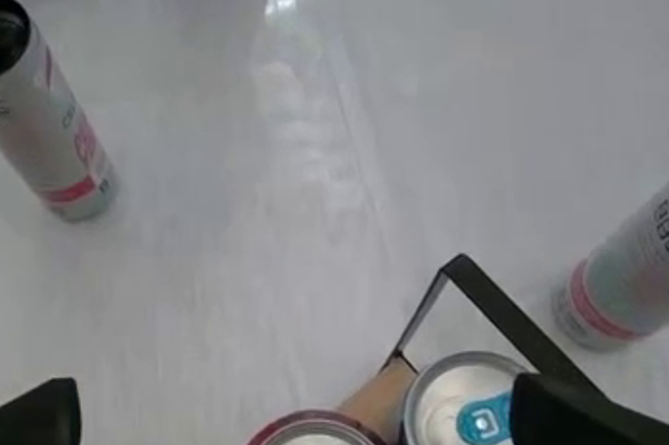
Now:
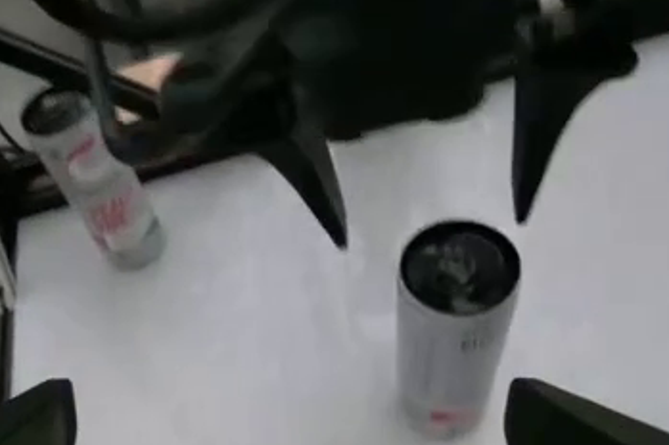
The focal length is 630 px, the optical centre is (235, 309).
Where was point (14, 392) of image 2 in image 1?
out of view
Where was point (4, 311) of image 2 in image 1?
out of view
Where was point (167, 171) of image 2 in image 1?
out of view
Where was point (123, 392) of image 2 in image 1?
out of view
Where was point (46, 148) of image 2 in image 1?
out of view
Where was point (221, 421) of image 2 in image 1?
[13, 239]
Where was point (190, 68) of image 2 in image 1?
moved
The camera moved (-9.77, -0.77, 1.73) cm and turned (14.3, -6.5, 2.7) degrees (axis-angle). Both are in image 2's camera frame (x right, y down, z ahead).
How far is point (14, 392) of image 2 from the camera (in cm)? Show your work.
Same point in image 1: out of view, so can't triangulate
Estimated depth: about 50.8 cm
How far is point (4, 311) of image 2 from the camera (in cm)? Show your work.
Same point in image 1: out of view, so can't triangulate
Estimated depth: about 55.7 cm
